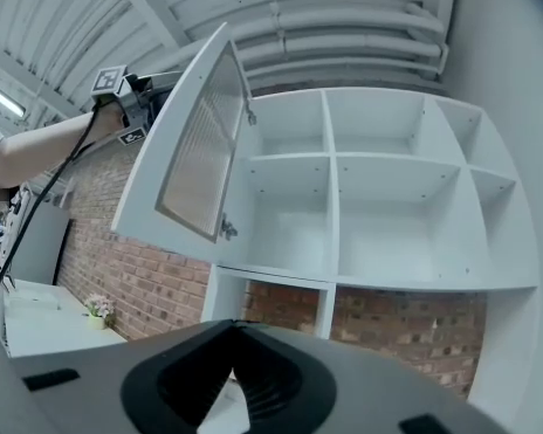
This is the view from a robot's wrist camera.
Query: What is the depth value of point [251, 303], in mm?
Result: 656 mm or so.
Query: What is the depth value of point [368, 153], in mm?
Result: 460 mm or so.
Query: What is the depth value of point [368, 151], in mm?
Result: 739 mm or so.
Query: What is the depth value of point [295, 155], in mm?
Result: 499 mm or so.
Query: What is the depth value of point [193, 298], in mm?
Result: 702 mm or so.
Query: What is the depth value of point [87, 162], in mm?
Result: 1599 mm or so.
